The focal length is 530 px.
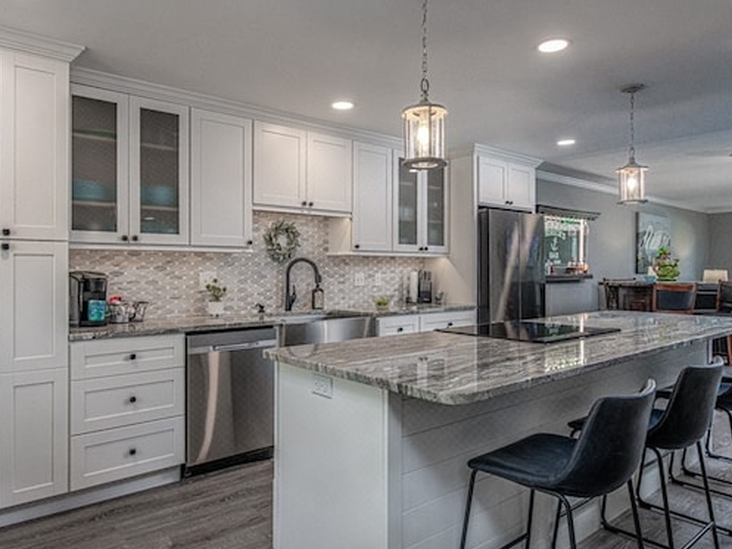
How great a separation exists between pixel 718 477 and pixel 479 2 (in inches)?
118

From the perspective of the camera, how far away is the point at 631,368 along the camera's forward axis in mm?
2759

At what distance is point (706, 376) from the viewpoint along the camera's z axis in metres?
2.01

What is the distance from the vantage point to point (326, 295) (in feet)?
14.8

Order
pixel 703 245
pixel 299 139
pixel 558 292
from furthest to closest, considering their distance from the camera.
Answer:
1. pixel 703 245
2. pixel 558 292
3. pixel 299 139

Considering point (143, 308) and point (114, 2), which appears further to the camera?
point (143, 308)

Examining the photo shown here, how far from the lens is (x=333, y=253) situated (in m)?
4.47

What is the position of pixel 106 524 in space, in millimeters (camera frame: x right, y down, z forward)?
(-1273, 1229, 2596)

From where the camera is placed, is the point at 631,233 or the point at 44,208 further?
the point at 631,233

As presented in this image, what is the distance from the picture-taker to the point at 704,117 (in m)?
4.02

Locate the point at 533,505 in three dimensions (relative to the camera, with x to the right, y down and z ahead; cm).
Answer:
(68, 94, 217)

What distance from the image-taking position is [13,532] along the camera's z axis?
253 cm

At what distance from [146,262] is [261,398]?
1188mm

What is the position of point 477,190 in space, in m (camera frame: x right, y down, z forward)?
(1.03, -0.78, 4.90)

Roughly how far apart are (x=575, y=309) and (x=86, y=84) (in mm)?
6137

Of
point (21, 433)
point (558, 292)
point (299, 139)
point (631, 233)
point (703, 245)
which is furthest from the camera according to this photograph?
point (703, 245)

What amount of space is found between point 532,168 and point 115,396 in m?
4.47

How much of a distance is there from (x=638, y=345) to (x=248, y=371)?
2.20m

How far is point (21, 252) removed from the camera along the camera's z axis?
2593 mm

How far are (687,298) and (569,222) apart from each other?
5.23ft

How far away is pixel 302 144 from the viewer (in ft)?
13.2

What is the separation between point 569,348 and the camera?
2153 mm

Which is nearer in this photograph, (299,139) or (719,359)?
(719,359)
